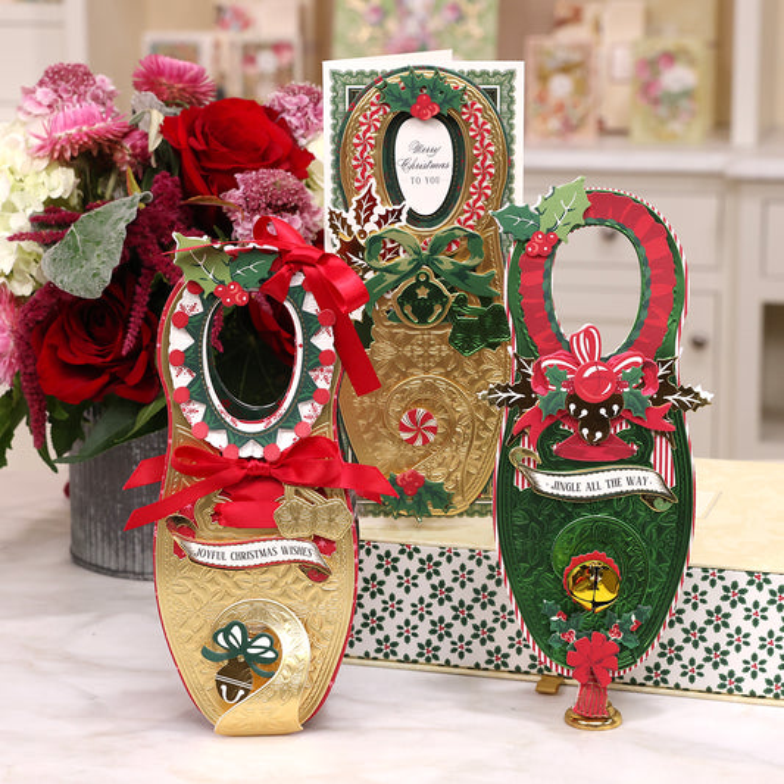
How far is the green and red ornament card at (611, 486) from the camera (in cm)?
121.6
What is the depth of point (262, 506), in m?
1.215
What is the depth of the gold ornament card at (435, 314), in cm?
133.2
